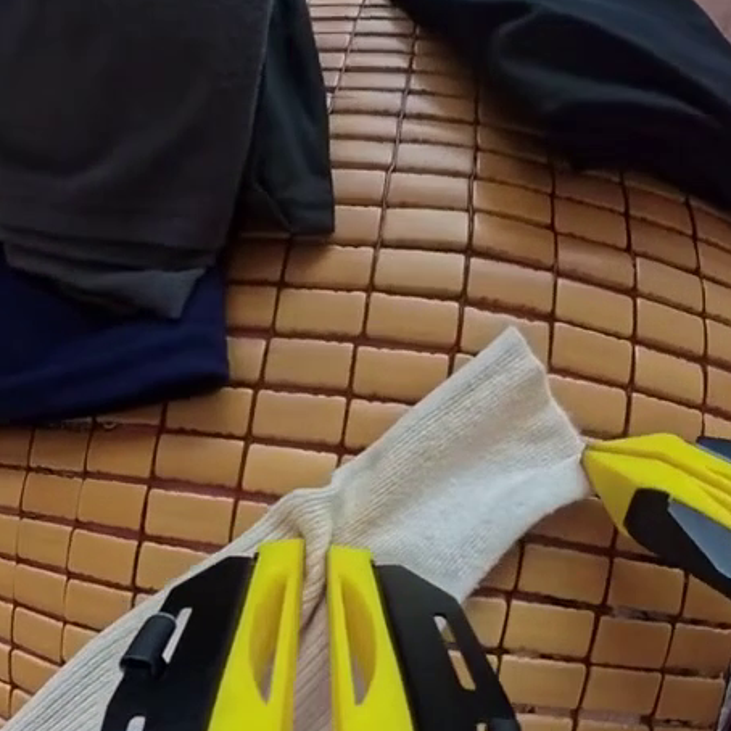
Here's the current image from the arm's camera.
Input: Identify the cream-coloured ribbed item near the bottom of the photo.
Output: It is a piece of knitted clothing, with what looks like a sleeve or cuff showing.
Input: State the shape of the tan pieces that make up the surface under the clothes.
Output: They are roughly rectangular with slightly rounded corners.
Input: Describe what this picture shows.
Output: Yellow and black grippers hold a cream ribbed knit garment over a tan tiled mat, with dark folded clothes lying nearby.
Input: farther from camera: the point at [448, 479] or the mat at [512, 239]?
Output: mat
